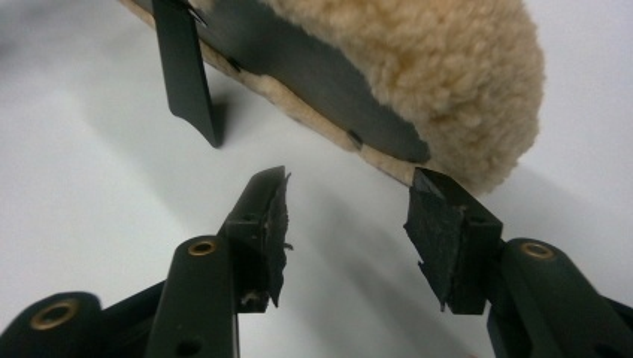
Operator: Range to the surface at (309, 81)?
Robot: About 0.145 m.
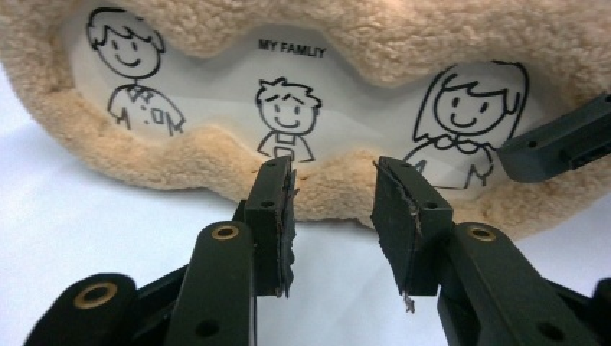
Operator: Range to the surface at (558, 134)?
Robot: About 0.114 m.
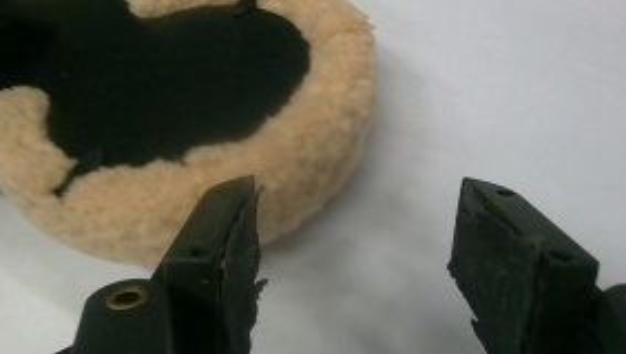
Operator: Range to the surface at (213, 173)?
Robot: About 0.136 m.
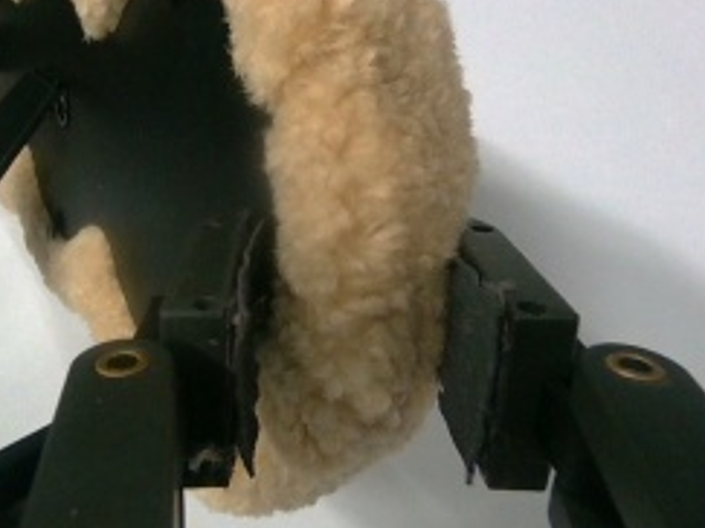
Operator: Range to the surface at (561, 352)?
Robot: About 0.078 m.
